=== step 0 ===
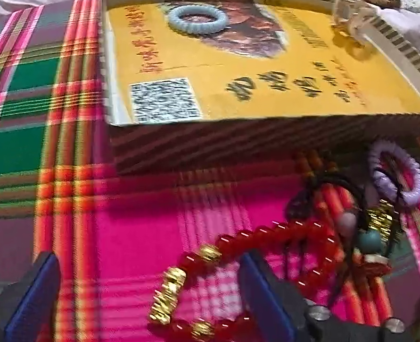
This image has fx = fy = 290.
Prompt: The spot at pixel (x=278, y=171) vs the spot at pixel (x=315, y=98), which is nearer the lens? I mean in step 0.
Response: The spot at pixel (x=278, y=171) is closest.

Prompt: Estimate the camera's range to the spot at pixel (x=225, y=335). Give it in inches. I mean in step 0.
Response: About 4.1 inches from the camera.

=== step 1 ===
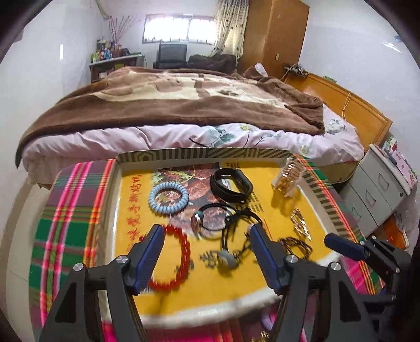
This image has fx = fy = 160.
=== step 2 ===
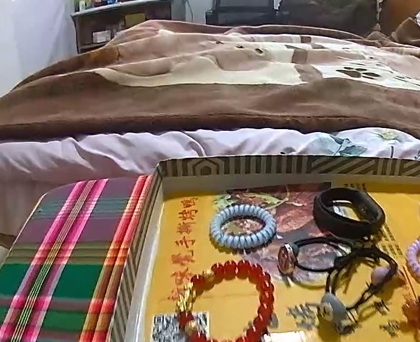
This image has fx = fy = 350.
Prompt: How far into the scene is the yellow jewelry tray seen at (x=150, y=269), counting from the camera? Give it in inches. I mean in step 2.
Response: 10.3 inches, roughly.

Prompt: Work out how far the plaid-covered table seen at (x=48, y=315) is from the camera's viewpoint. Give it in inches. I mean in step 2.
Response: The plaid-covered table seen at (x=48, y=315) sits about 9.1 inches away.

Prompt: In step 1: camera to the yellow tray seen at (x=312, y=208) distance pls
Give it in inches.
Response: The depth is 9.7 inches.

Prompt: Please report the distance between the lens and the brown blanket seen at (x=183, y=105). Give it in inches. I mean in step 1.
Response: The camera is 23.3 inches from the brown blanket seen at (x=183, y=105).

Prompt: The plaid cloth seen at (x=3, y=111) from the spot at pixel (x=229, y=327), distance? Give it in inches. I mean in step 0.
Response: 7.3 inches

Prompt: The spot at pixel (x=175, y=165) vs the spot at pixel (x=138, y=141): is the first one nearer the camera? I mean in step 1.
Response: yes

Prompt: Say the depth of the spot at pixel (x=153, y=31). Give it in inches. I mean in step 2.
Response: Close to 62.2 inches.

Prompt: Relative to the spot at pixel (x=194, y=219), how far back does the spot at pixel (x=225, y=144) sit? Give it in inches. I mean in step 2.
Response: 9.8 inches, approximately.

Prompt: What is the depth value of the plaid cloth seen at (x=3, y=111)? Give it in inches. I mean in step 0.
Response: Estimated at 6.1 inches.

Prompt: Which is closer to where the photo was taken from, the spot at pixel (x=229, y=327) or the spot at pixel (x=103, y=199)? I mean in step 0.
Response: The spot at pixel (x=229, y=327) is closer.

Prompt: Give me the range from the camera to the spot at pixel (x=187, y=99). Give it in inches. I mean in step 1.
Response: Roughly 25.9 inches from the viewpoint.

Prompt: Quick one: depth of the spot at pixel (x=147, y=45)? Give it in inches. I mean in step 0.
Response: Roughly 8.3 inches from the viewpoint.

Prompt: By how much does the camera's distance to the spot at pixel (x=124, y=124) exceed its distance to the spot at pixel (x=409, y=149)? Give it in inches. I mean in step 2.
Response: My estimate is 3.4 inches.

